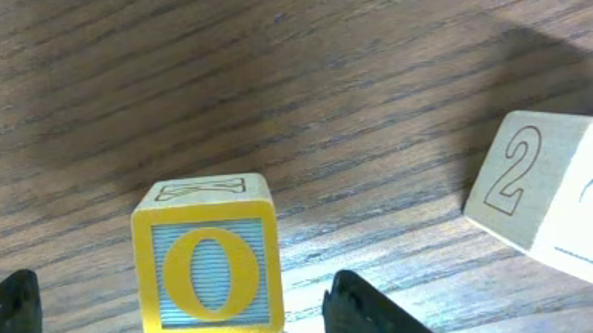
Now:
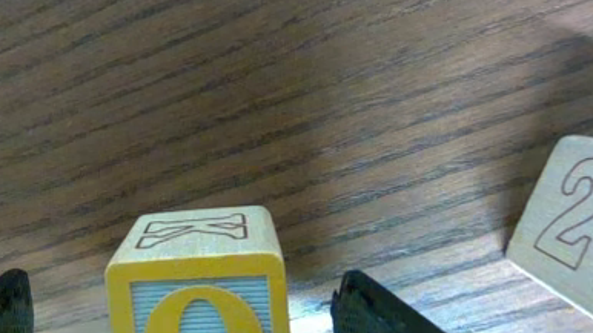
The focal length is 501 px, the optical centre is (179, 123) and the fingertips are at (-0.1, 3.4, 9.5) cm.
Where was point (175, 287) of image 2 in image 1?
[187, 229]
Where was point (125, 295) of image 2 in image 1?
[147, 236]
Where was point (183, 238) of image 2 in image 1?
[193, 194]
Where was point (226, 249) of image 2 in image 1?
[228, 198]
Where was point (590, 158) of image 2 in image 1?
[526, 127]
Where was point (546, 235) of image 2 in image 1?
[492, 192]
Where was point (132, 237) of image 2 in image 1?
[151, 194]
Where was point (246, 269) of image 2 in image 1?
[244, 213]
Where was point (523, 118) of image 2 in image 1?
[476, 97]
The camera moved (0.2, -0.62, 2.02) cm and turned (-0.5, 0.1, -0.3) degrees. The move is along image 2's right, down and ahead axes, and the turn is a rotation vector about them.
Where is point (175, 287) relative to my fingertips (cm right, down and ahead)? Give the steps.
Same point in image 1: (187, 229)
Lens distortion: small
Without the rotation = (187, 229) rotated by (0.5, -0.1, 0.3) degrees = (186, 224)
Parallax in y = 224 - 287 = -63 px
Pixels from centre = 224 - 123 = 101 px
Depth = (focal length · move down - pixels from centre · move ahead) / parallax = (501 · (-0.62) - 101 · 2.02) / (-63) = (-310.62 - 204.02) / (-63) = -514.64 / (-63) = 8.2 cm
Right of the camera = (x - centre x) · depth / focal length = (175 - 179) · 8.2 / 501 = -0.1 cm
Down from the camera = (y - centre y) · depth / focal length = (287 - 123) · 8.2 / 501 = 2.7 cm
From the fingertips = (right, down, depth) - fingertips = (-0.1, 2.7, 8.2) - (-0.1, 3.4, 9.5) = (0.0, -0.7, -1.3) cm
Between the fingers? maybe
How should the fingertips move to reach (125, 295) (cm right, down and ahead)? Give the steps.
Same point in image 1: (147, 236)
Lens distortion: small
Without the rotation = (147, 236) rotated by (0.5, -0.1, 0.3) degrees = (146, 231)
Parallax in y = 231 - 295 = -64 px
Pixels from centre = 231 - 123 = 108 px
Depth = (focal length · move down - pixels from centre · move ahead) / parallax = (501 · (-0.62) - 108 · 2.02) / (-64) = (-310.62 - 218.16) / (-64) = -528.78 / (-64) = 8.3 cm
Right of the camera = (x - centre x) · depth / focal length = (125 - 179) · 8.3 / 501 = -0.9 cm
Down from the camera = (y - centre y) · depth / focal length = (295 - 123) · 8.3 / 501 = 2.8 cm
From the fingertips = (right, down, depth) - fingertips = (-0.9, 2.8, 8.3) - (-0.1, 3.4, 9.5) = (-0.8, -0.6, -1.2) cm
Between the fingers? maybe
